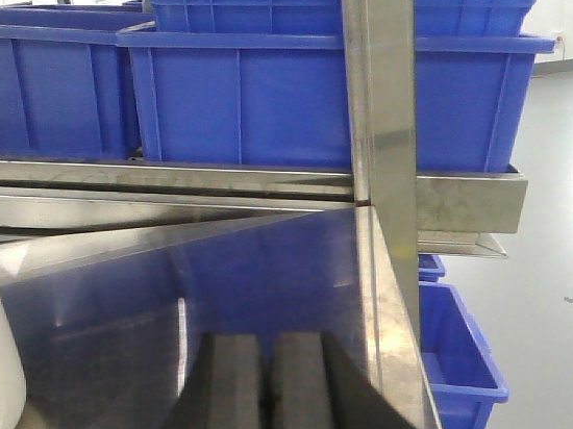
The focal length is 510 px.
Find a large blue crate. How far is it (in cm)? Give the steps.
Position in the image: (473, 79)
Opposite edges: (484, 38), (484, 171)
Size in pixels = 171 - 38 = 133 px
Physical size ~ 14.3 cm
Distance from the camera = focal length * physical size / size in pixels = 510 * 14.3 / 133 = 54.8 cm
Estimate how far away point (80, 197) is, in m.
0.58
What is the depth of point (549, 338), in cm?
134.8
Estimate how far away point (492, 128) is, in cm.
55.6
